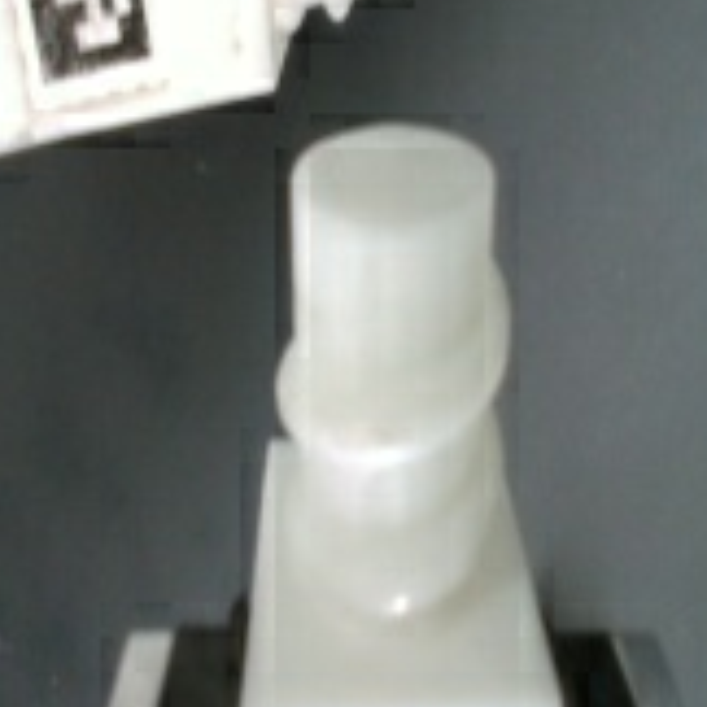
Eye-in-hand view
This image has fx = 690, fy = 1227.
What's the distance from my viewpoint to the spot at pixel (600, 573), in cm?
18.3 centimetres
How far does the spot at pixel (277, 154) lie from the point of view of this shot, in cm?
15.7 centimetres
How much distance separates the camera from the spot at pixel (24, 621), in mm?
190 millimetres
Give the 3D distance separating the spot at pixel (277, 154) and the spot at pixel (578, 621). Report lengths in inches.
4.2 inches
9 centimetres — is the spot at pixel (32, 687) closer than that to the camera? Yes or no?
no
